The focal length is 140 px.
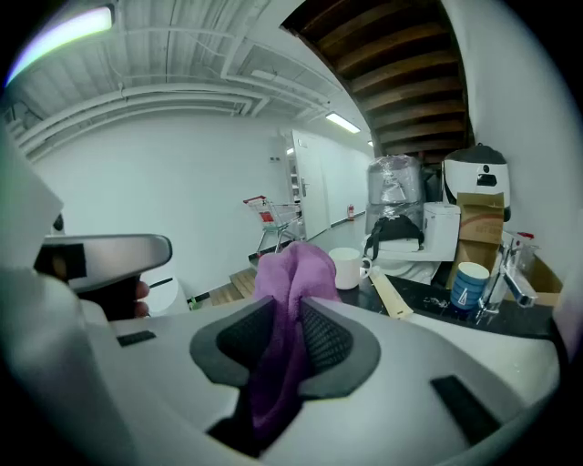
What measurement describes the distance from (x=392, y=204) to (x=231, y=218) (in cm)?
184.7

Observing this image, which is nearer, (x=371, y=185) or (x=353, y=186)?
(x=371, y=185)

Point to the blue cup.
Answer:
[471, 284]

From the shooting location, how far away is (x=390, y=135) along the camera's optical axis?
1.403 metres

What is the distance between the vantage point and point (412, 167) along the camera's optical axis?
34.77 inches

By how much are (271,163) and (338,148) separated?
213.5cm

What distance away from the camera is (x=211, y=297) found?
5.073ft

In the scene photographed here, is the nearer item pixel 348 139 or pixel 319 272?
pixel 319 272

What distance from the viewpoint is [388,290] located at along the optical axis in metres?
0.276

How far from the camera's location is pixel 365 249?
0.928 metres

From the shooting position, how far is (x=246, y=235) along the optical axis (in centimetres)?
194.0

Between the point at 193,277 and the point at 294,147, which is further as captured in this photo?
the point at 294,147

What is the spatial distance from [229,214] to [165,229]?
0.824m

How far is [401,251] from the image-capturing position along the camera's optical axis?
74.3 cm

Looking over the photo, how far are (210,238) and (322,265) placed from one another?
6.066 ft

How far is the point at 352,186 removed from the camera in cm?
364.3

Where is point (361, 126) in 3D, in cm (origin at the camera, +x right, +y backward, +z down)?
(179.7, -277.7, -264.4)

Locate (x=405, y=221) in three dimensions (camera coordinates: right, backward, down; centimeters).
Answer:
(80.9, -80.0, -5.9)
